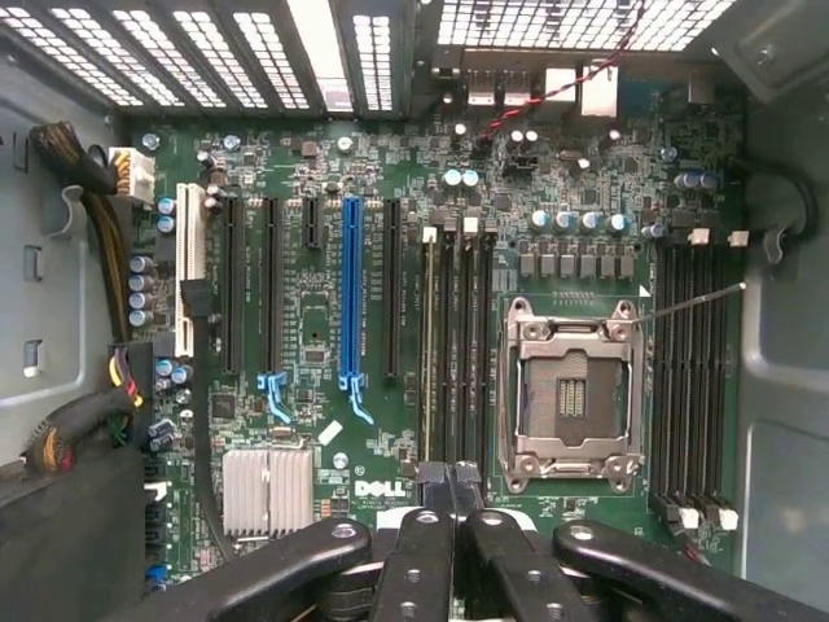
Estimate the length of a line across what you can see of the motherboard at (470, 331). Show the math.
Actual span ≈ 31.3 cm
Opposite edges: (146, 340), (737, 325)
Span in the image = sqrt((737 - 146)^2 + (340 - 325)^2) = 591 px
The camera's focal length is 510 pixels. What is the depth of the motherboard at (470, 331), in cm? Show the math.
Distance = focal length * actual span / span in the image = 510 * 31.3 / 591 = 27.0 cm
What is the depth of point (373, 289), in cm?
26.6
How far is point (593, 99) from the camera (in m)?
0.238
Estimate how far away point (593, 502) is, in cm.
27.1
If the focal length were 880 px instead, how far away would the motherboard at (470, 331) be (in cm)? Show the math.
Distance = focal length * actual span / span in the image = 880 * 31.3 / 591 = 46.6 cm
